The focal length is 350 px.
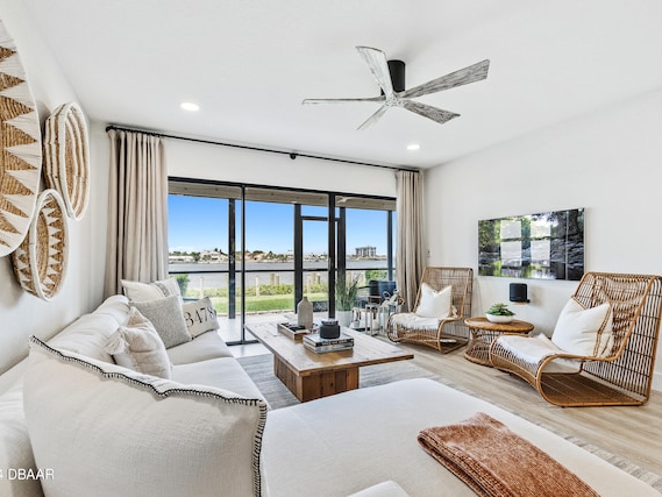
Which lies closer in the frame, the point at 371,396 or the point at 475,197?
the point at 371,396

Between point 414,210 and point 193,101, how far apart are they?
3.50m

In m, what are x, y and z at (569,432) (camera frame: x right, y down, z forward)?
(1.56, 1.20, 2.25)

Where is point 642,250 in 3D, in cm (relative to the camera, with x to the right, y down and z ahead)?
(276, 2, 304)

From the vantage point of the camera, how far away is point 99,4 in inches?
74.1

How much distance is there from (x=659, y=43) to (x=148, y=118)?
415 centimetres

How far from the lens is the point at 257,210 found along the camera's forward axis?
461 centimetres

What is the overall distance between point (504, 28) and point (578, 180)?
85.0 inches

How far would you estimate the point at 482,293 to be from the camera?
4.58m

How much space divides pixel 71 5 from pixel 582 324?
4143 mm

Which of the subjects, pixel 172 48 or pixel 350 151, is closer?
pixel 172 48

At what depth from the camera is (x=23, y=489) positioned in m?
0.68

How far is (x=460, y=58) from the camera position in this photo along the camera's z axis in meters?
2.40

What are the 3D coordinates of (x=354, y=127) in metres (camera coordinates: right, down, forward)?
(0.25, -1.31, 3.72)

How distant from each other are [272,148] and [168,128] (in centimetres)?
124

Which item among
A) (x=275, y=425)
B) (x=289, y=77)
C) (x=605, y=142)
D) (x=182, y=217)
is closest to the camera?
(x=275, y=425)

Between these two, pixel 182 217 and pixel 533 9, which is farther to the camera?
pixel 182 217

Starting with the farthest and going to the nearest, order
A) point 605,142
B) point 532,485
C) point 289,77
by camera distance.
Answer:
point 605,142 > point 289,77 > point 532,485

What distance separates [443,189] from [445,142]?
1117 millimetres

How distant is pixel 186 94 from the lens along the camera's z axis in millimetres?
2955

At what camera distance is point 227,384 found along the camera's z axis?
187cm

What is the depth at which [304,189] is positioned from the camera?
4771 millimetres

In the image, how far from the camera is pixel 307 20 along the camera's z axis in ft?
6.60
